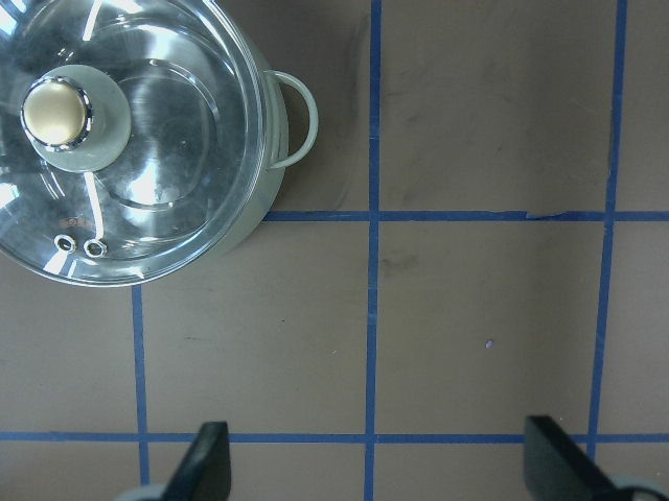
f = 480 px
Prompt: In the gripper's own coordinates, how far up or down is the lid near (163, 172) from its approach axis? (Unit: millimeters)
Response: up by 99

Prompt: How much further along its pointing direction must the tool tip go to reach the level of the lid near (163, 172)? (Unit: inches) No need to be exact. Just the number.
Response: 9

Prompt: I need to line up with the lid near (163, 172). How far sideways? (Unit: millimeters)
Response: left by 151

